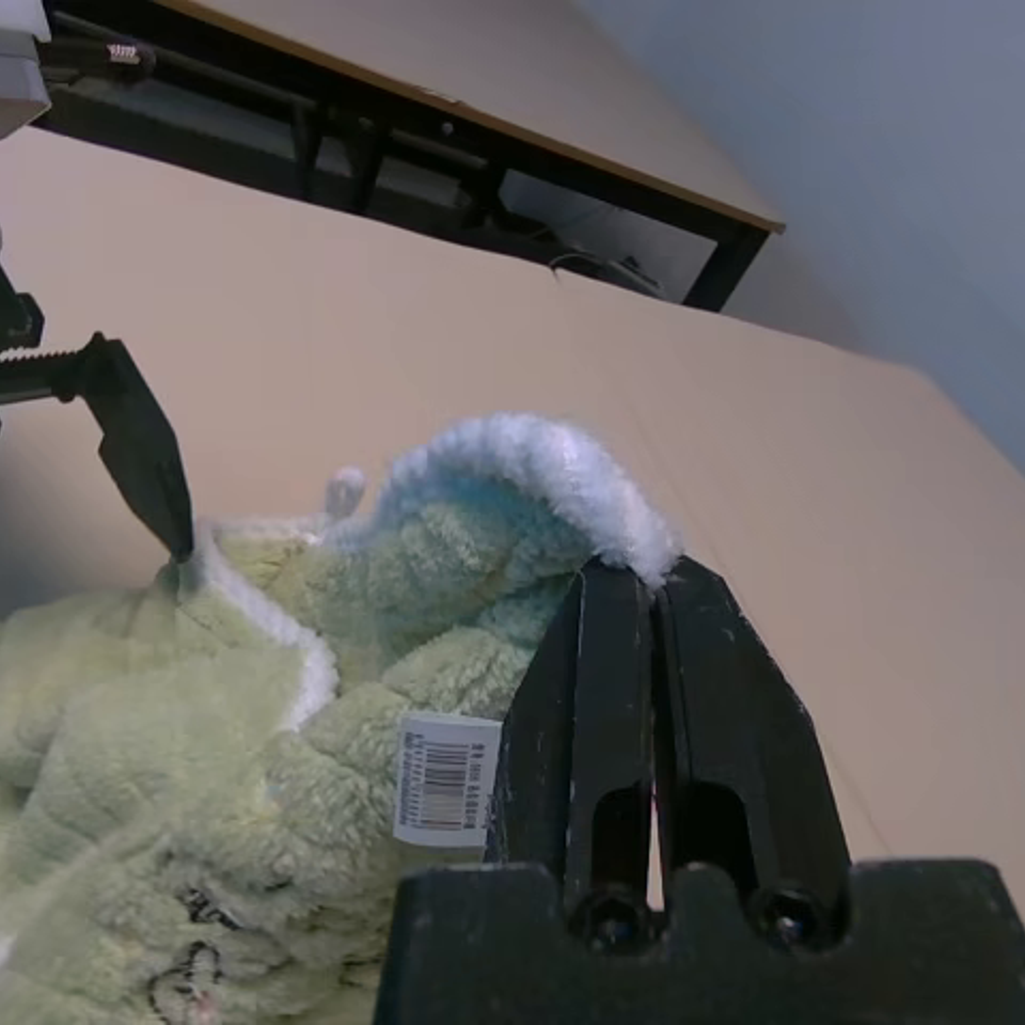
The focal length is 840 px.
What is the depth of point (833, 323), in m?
1.646
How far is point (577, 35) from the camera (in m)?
1.744
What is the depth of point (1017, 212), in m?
1.343
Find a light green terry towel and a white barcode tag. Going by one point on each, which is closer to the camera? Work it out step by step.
Light green terry towel: at (139, 784), depth ≈ 18.6 cm
White barcode tag: at (447, 752), depth ≈ 13.7 cm
Depths: 13.7 < 18.6
Closer: white barcode tag
